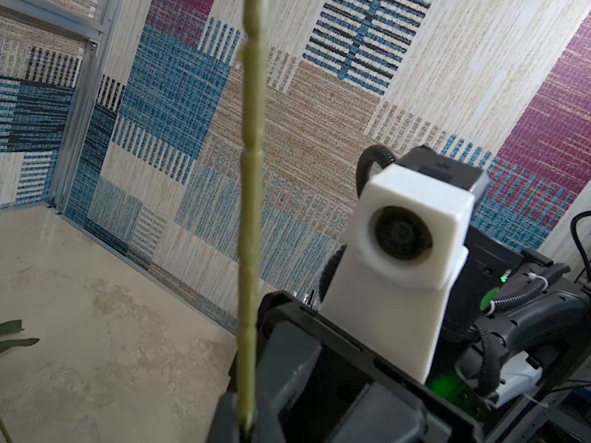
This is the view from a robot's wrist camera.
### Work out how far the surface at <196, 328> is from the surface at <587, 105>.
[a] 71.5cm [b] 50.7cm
a

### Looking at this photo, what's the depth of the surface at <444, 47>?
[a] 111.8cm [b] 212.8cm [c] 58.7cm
c

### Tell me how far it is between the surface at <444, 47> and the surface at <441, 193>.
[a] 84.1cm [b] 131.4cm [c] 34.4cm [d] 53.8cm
d

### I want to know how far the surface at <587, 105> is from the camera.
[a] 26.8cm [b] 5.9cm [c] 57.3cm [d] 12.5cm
c

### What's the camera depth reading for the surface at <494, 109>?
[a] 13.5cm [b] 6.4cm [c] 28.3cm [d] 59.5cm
d

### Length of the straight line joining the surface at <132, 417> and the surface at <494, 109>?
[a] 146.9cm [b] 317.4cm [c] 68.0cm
c

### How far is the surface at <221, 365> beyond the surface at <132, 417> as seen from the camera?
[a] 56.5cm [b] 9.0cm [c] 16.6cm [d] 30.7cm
c

